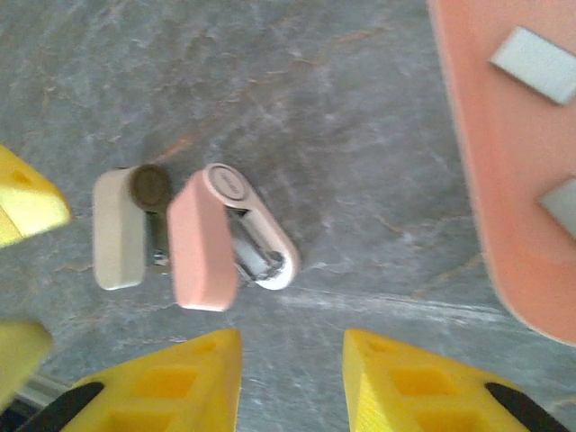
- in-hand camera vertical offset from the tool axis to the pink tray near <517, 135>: Up: 4 centimetres.
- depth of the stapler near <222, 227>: 15 centimetres.
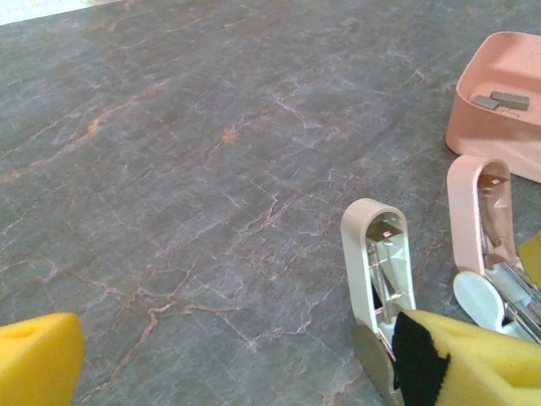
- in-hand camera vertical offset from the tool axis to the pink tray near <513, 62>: Up: 2 centimetres.
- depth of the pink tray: 33 centimetres.
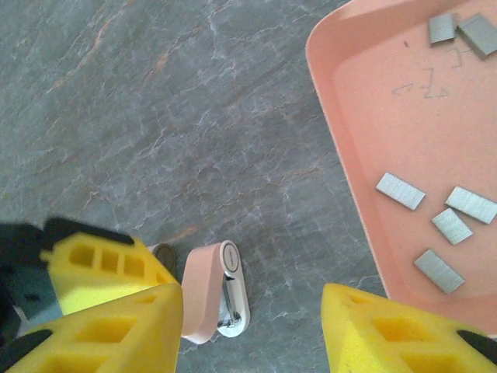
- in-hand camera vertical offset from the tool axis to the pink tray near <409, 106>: Up: 3 centimetres.
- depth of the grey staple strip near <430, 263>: 17 centimetres.
